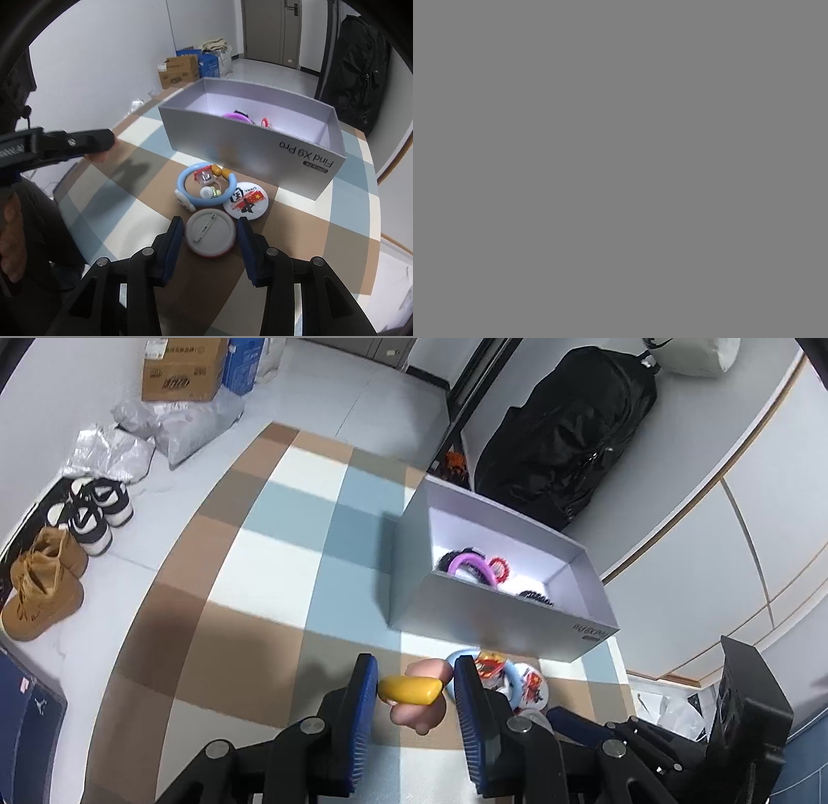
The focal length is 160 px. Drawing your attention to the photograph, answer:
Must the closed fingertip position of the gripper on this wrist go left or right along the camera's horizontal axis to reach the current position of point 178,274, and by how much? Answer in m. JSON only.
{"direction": "left", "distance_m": 0.028}

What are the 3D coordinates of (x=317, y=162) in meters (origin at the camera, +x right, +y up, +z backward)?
(0.083, 0.014, -0.104)

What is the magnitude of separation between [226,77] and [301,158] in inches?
63.35

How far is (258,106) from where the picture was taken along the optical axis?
19.0cm

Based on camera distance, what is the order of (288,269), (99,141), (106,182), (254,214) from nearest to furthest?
(288,269), (99,141), (254,214), (106,182)

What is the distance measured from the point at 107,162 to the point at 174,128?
0.12 metres

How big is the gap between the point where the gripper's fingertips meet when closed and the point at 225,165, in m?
0.07

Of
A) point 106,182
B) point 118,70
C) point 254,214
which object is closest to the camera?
point 254,214

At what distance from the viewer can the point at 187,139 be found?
16.7 centimetres

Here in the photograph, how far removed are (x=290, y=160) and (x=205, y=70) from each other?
1.28 metres

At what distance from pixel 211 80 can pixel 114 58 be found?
3.153ft

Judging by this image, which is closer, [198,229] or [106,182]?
[198,229]

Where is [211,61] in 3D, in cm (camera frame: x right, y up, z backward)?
(0.6, 97.7, -105.1)

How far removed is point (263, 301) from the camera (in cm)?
9.1

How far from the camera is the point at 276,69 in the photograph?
1.59 metres

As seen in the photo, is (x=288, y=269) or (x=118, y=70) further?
(x=118, y=70)

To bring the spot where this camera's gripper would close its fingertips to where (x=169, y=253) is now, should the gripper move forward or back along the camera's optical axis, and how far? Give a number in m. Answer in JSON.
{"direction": "back", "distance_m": 0.053}

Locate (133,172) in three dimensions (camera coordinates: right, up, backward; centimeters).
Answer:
(-9.6, 0.9, -18.0)

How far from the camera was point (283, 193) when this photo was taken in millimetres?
146

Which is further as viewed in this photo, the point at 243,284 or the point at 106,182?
the point at 106,182

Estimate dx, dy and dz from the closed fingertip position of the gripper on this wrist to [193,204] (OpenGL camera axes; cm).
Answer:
(-1.6, 1.5, -0.6)

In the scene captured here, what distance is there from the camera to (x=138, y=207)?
15.1cm

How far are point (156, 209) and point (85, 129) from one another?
3.174 ft

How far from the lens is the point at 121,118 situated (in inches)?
36.11

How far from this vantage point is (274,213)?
0.14 m

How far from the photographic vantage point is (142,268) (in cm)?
6.0

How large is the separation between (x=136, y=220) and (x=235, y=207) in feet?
0.32
